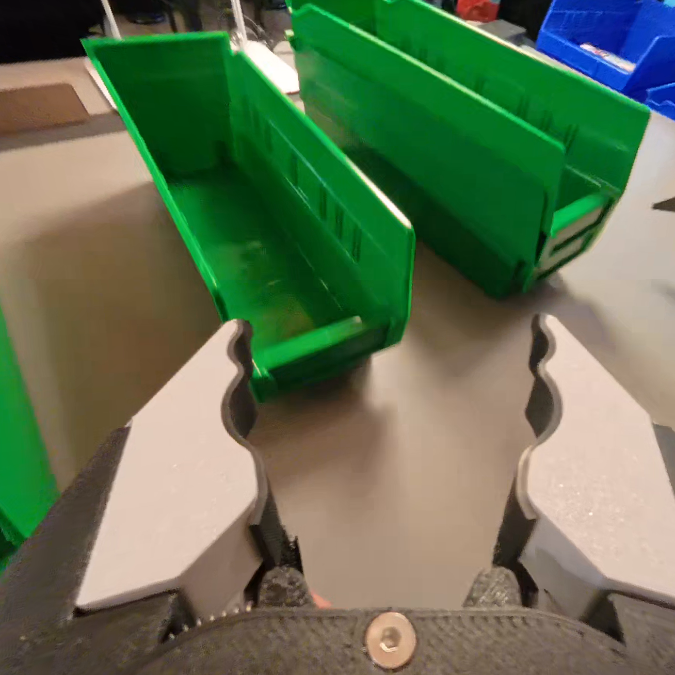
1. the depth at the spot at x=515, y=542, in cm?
That's 6.8 centimeters.
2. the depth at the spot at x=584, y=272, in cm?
That's 35.0 centimeters.
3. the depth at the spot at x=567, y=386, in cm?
That's 9.0 centimeters.
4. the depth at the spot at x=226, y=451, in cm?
That's 8.4 centimeters.
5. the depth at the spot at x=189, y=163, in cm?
That's 42.0 centimeters.
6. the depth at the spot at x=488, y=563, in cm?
That's 20.4 centimeters.
